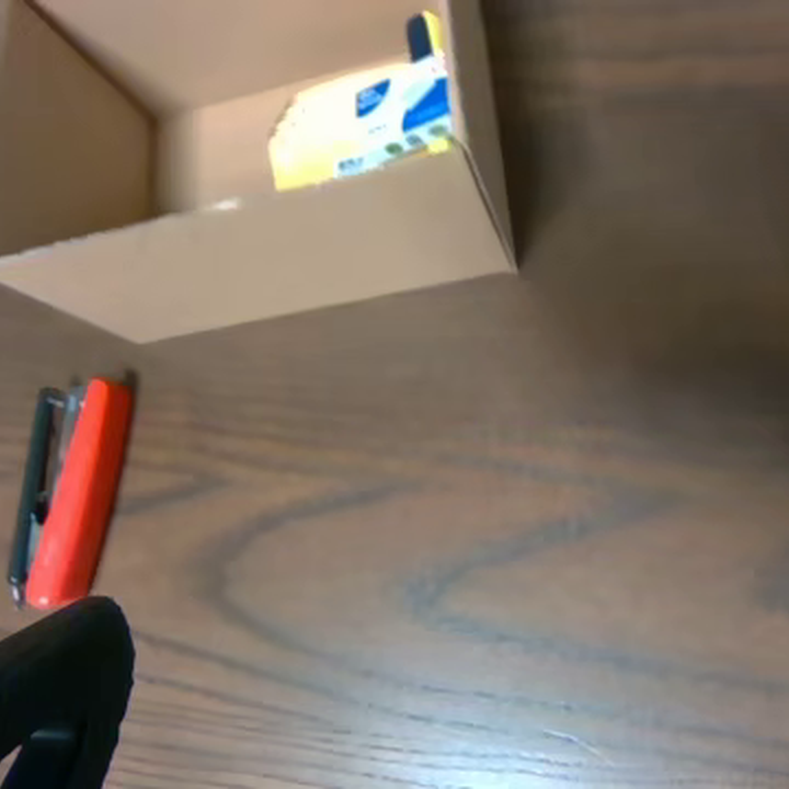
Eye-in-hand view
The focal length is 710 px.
Would you say the box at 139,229 is left or right of the gripper? Tell me briefly.
Easy: left.
How far away from the viewer does the box sit? Tell me briefly.
I'd say 9.5 inches.
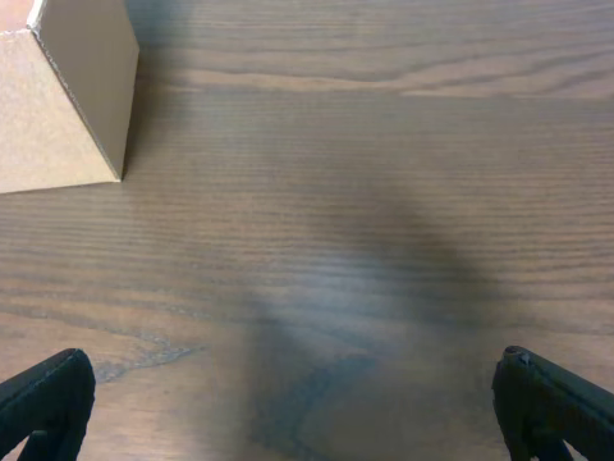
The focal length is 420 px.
Would you say the box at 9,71 is left or right of the gripper? Tell me briefly.
Easy: left.
How far away from the viewer does the box sit? Tell me briefly.
I'd say 7.1 inches.
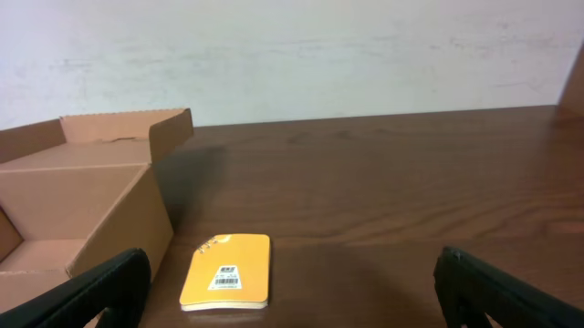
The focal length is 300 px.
Would you say the box at 82,205 is left or right of the gripper? Tell me briefly.
Easy: left.
How far away from the viewer does the box at 82,205 sit? Tell me briefly.
I'd say 12.8 inches.
